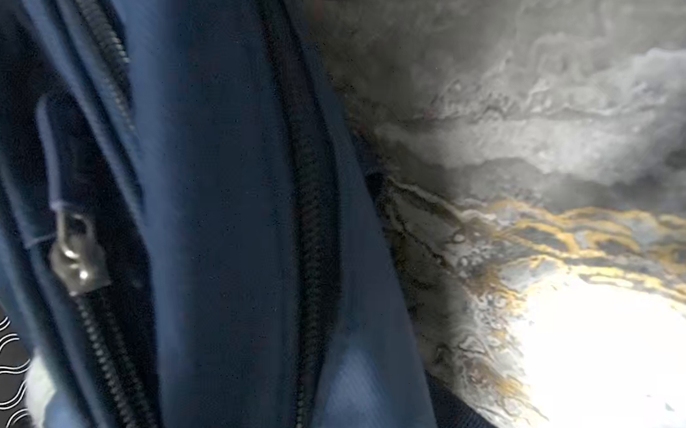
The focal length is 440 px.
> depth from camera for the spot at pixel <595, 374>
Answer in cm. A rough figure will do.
12 cm.
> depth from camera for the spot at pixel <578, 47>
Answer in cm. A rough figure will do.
10 cm.
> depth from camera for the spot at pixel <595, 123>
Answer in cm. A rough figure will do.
10 cm.
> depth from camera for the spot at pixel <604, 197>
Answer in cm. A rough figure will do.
11 cm.
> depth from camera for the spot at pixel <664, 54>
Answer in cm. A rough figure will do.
9 cm.
